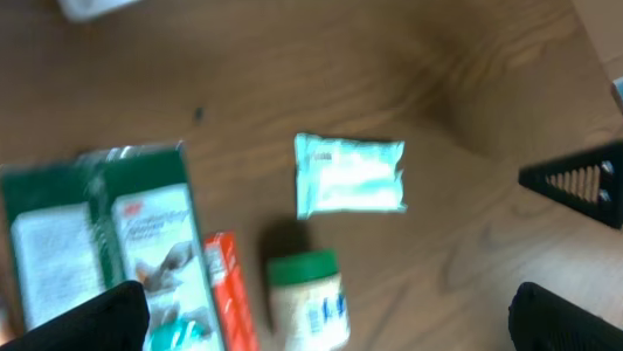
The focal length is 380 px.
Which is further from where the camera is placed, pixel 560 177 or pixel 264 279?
pixel 264 279

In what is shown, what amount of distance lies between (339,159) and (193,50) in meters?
0.188

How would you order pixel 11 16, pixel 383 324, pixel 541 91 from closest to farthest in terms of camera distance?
pixel 11 16, pixel 383 324, pixel 541 91

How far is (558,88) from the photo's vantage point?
63.4 centimetres

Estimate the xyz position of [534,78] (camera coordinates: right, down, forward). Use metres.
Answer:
(0.371, -0.160, 0.611)

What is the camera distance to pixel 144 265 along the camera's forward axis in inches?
12.77

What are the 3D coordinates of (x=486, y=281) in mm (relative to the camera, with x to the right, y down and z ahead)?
(229, 138, 487)

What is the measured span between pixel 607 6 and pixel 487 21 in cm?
28.8

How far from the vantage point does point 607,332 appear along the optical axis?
66 mm

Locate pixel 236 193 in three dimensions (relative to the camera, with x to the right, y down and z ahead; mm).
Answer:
(-74, 18, 381)

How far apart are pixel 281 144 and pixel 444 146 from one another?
0.231m

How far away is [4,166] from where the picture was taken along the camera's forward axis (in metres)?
0.311

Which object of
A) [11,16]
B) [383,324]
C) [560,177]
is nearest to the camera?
[560,177]

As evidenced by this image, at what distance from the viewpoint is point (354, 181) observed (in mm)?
411

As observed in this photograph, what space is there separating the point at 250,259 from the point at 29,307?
0.175 metres

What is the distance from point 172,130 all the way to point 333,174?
6.57 inches

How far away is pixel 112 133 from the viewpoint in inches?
13.66

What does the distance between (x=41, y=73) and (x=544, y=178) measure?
1.426ft

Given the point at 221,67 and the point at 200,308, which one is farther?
the point at 221,67

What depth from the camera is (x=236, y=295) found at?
0.357 meters

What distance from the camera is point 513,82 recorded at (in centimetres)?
58.7

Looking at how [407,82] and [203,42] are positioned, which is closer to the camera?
[203,42]

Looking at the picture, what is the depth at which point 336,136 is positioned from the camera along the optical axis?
1.437 ft
